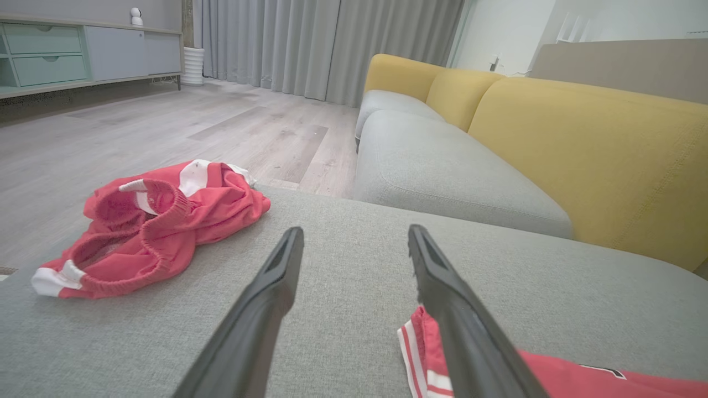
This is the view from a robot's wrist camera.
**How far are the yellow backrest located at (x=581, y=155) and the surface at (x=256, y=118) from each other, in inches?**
The straight-line distance between the yellow backrest located at (x=581, y=155) and the surface at (x=256, y=118) is 82.8 in.

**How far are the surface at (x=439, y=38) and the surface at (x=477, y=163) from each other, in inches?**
The straight-line distance between the surface at (x=439, y=38) and the surface at (x=477, y=163) is 125.0 in.

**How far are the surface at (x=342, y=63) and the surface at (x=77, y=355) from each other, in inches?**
The straight-line distance between the surface at (x=342, y=63) and the surface at (x=77, y=355) is 149.4 in.

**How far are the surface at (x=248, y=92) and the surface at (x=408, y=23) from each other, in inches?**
The straight-line distance between the surface at (x=248, y=92) and the surface at (x=408, y=23) is 81.8 in.

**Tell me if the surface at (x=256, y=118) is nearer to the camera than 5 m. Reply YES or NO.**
YES

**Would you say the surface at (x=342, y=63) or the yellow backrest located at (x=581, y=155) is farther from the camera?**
Depth comparison of the surface at (x=342, y=63) and the yellow backrest located at (x=581, y=155): the farther is the surface at (x=342, y=63).

